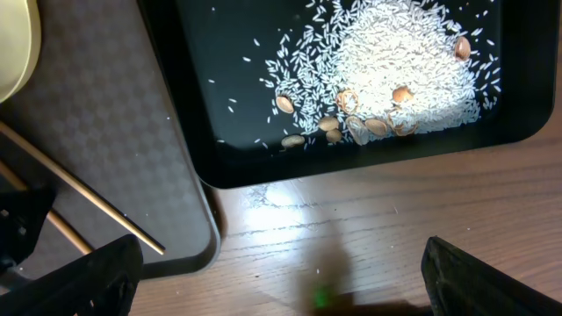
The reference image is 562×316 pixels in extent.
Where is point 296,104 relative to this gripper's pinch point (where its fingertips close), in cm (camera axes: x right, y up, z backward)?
(1.6, 8.2, -15.9)

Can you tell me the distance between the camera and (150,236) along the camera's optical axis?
0.32 meters

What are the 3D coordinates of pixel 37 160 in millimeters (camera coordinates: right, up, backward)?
(-254, -4, -298)

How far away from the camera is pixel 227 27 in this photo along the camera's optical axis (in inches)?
9.44

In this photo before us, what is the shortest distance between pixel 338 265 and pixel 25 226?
0.31m

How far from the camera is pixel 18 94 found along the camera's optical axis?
277mm

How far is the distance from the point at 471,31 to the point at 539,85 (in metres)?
0.06

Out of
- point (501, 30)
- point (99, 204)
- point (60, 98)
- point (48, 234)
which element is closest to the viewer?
point (501, 30)

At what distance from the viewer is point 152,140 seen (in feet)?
0.92

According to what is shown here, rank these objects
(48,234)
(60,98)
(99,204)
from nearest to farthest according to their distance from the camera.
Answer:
(60,98), (99,204), (48,234)

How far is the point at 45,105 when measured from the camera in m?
0.28

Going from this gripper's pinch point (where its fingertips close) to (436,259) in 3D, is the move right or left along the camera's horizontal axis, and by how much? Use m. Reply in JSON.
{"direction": "right", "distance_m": 0.050}

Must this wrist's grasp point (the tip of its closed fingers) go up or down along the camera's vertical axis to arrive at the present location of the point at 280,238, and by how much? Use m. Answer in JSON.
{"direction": "down", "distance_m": 0.052}

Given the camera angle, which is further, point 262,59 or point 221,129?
point 221,129

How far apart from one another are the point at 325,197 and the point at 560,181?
0.698 ft

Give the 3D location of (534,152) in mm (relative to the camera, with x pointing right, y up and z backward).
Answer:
(228, 4, -252)

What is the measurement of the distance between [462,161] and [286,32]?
0.646 ft

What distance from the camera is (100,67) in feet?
0.86

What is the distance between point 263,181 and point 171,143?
0.339 feet

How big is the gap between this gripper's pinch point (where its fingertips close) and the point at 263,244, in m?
0.22

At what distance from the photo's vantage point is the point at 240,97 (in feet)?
0.84

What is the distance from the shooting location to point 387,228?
288mm

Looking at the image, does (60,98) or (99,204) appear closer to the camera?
(60,98)

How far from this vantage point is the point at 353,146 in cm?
25.7

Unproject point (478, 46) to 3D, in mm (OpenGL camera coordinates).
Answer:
(160, 89, -226)

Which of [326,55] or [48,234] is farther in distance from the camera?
[48,234]

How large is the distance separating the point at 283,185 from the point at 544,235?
0.26 metres
